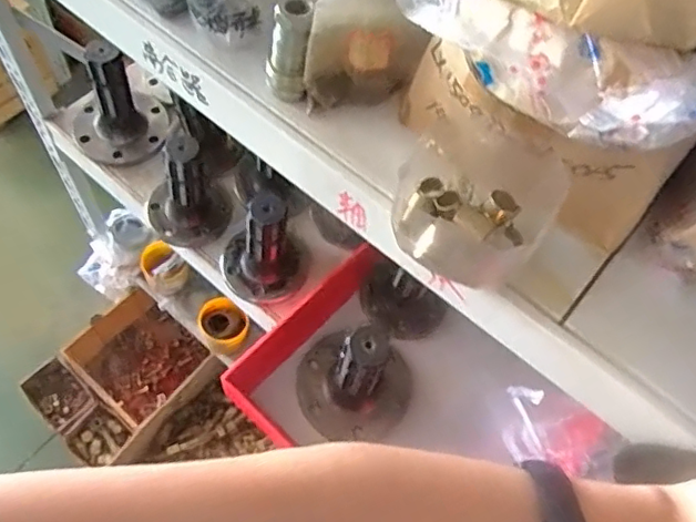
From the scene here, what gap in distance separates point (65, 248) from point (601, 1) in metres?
1.623

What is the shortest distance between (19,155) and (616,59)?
1672 mm

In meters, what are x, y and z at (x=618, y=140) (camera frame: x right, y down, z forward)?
(0.127, -0.057, 0.305)

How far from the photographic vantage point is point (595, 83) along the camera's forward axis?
311 mm

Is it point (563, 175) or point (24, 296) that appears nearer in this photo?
point (563, 175)

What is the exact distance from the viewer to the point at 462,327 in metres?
0.819

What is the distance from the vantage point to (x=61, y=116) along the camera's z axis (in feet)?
2.890

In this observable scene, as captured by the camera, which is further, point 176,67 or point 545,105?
point 176,67

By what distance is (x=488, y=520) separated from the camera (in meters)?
0.334

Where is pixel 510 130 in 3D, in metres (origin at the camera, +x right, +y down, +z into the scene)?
(0.092, -0.075, 0.366)

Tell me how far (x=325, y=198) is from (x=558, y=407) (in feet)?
1.336

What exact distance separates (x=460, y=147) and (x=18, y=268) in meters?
1.566

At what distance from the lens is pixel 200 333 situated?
1.090 meters

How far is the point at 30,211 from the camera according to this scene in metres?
1.618

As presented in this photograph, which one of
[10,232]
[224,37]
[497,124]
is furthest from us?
[10,232]

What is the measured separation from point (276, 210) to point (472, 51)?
37.9 cm

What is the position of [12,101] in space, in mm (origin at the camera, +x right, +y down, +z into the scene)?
(-891, -423, 1611)

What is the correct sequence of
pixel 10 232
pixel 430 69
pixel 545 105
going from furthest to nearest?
pixel 10 232, pixel 430 69, pixel 545 105

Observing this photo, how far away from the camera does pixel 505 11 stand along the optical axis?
1.070 feet

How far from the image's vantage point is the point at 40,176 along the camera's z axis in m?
1.621

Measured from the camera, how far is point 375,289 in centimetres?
75.1

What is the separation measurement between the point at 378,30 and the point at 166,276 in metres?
0.792
